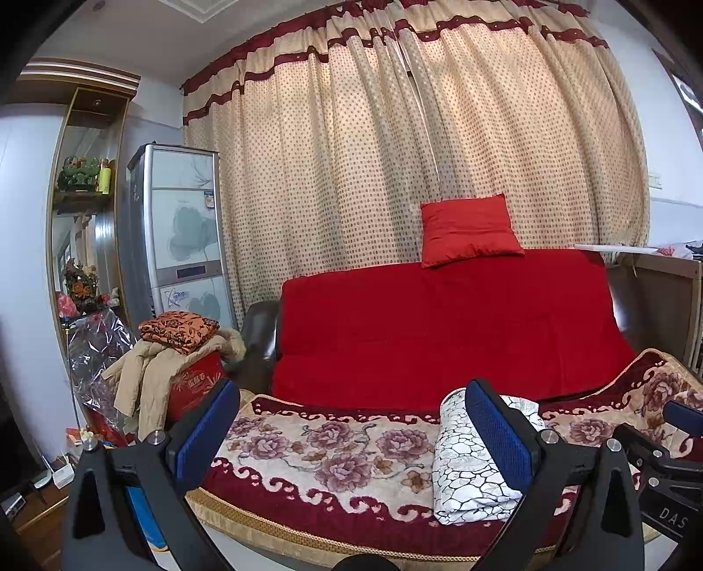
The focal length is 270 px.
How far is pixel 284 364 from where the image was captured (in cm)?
107.4

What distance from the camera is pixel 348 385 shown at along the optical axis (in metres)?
0.925

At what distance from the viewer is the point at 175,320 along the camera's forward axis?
857 mm

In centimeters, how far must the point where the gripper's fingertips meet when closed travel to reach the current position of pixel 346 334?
90.8

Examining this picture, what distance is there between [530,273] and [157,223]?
5.406 ft

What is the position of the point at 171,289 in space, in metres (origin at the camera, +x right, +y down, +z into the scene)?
(-0.900, -0.054, 1.121)

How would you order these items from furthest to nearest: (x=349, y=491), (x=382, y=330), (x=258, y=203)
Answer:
(x=258, y=203)
(x=382, y=330)
(x=349, y=491)

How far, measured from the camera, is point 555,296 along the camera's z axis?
752 millimetres

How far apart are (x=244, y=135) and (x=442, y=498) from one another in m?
1.829

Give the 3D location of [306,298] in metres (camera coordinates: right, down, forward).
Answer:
(-0.197, -0.007, 1.165)

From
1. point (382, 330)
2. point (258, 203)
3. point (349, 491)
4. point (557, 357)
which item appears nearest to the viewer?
point (349, 491)

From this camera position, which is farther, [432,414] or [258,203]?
[258,203]

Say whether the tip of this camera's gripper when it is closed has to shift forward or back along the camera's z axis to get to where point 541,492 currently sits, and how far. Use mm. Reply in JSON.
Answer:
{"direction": "back", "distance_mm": 84}

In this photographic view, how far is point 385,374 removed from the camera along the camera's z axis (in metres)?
0.901

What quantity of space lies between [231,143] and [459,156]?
1316mm

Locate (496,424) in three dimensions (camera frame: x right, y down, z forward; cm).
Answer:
(5.6, 4.8, 8.5)

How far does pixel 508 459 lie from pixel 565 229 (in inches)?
53.31

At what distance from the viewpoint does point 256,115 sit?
49.81 inches

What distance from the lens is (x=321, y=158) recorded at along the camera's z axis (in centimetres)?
123.0

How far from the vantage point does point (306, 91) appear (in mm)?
1163

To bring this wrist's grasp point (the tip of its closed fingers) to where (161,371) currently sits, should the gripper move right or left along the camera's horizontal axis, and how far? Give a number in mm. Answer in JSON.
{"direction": "left", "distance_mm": 607}

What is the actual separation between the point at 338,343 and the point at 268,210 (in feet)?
2.731

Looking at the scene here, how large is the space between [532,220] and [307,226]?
1.116m

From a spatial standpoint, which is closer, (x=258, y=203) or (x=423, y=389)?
(x=423, y=389)

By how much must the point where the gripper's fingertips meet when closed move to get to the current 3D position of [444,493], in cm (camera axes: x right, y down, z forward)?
(16.3, 30.4, 22.8)

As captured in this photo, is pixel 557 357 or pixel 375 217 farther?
pixel 375 217

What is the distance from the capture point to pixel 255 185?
1.339 meters
